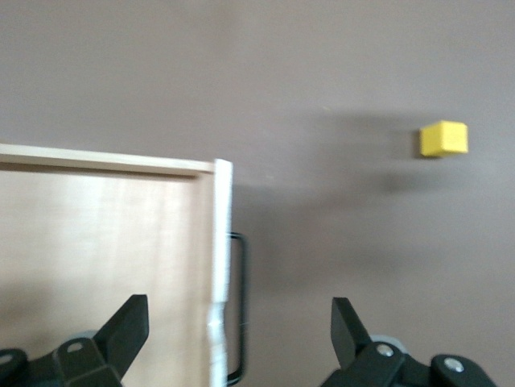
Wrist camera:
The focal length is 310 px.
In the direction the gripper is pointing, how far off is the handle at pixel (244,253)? Ignoring sideways offset, the handle at pixel (244,253) is ahead of the fingertips along the gripper's axis by 30.1 cm.
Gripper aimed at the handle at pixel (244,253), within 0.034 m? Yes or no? No.
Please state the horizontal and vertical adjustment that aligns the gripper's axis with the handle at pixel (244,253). In the gripper frame, pointing the fingers straight at the handle at pixel (244,253) calls for a shift of 1.4 cm left and 4.9 cm down.
